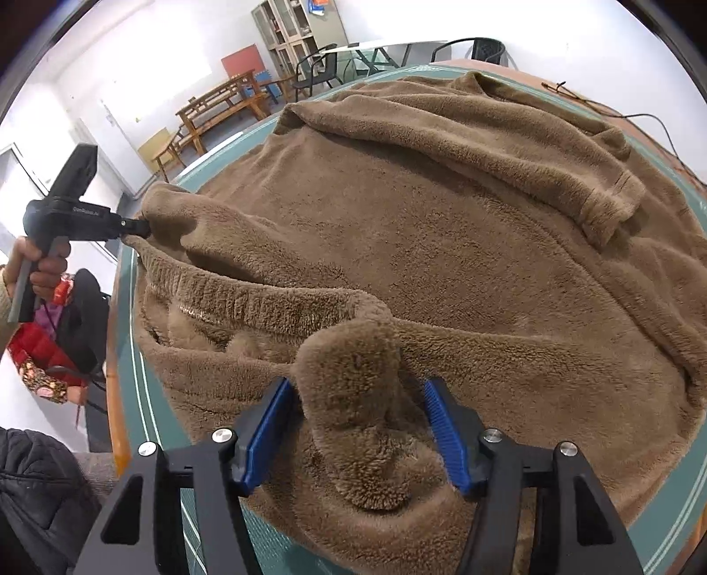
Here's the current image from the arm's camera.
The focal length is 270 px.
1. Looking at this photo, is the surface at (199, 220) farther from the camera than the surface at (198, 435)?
yes
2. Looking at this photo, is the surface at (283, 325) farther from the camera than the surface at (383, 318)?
yes
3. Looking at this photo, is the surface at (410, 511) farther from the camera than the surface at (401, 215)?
no
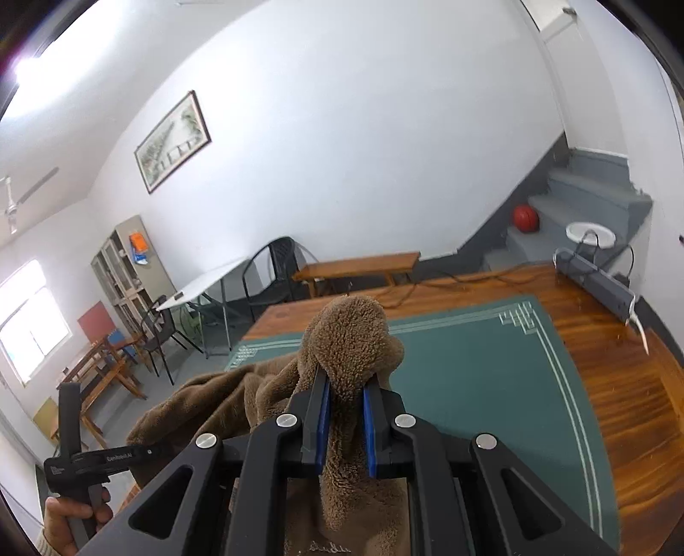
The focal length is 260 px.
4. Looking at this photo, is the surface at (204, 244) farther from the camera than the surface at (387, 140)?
yes
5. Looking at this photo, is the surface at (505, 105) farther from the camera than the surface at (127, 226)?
no
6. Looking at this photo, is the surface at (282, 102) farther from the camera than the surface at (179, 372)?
no
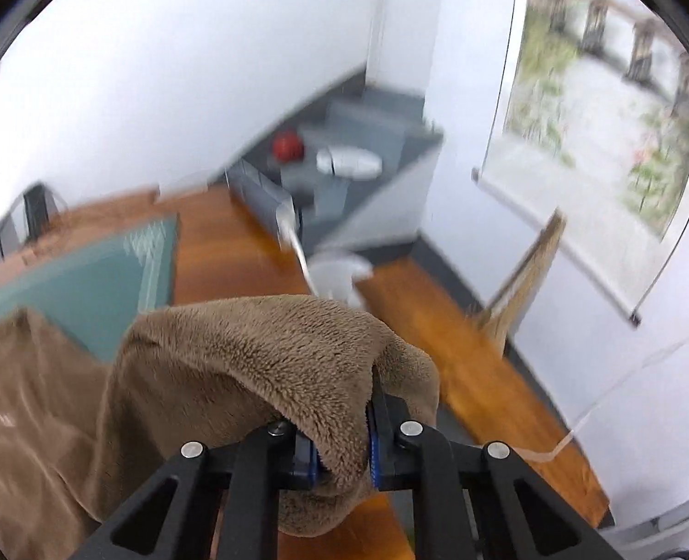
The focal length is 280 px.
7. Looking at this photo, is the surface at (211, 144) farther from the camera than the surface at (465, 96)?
yes
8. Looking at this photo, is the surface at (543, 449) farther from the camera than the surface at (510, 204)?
no
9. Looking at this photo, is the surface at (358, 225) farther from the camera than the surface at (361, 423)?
yes
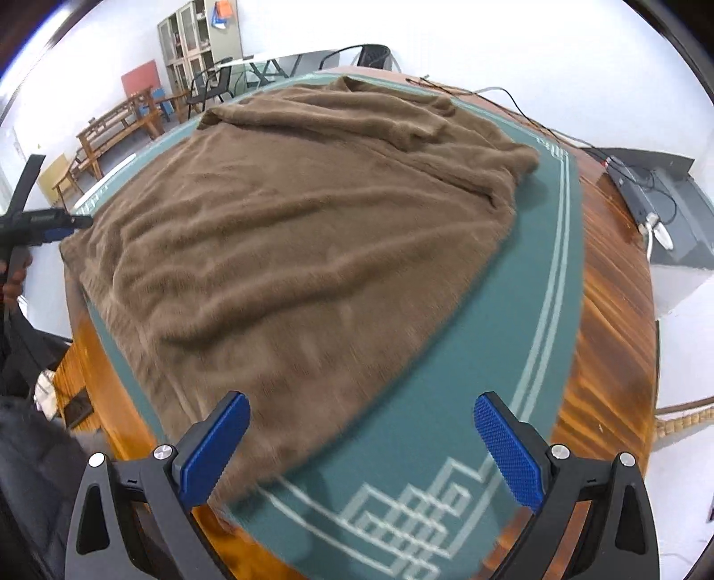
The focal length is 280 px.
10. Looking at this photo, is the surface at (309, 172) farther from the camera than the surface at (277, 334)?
yes
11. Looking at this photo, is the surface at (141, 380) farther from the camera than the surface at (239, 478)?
yes
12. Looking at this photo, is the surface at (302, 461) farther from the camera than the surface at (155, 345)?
no
